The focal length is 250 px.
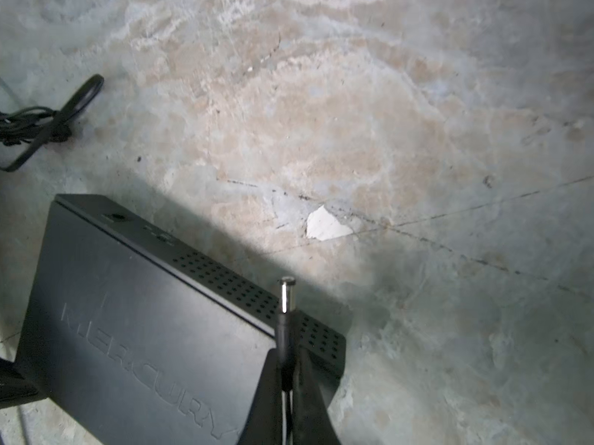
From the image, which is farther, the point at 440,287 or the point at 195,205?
the point at 195,205

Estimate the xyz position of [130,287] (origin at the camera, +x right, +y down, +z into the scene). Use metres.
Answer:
(-0.081, 0.030, 0.119)

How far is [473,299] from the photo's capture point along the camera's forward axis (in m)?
0.109

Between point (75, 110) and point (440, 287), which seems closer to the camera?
point (440, 287)

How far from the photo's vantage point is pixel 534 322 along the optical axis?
10.5cm

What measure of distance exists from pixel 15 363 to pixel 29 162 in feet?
0.382

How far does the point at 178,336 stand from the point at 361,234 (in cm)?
9.5

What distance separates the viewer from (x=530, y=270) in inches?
4.08

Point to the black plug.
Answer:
(284, 303)

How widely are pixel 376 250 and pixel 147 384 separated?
126mm

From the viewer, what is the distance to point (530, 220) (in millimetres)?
102

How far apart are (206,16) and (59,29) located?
0.334 feet

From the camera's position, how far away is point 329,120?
11.5 centimetres

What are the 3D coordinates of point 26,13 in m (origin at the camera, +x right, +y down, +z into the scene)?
(-0.172, -0.124, 0.150)

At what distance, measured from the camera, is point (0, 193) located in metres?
0.166

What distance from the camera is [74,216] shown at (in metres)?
0.122

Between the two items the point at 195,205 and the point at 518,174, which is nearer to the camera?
the point at 518,174

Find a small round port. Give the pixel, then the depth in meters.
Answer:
[117,216], 0.130 meters

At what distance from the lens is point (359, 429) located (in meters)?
0.123
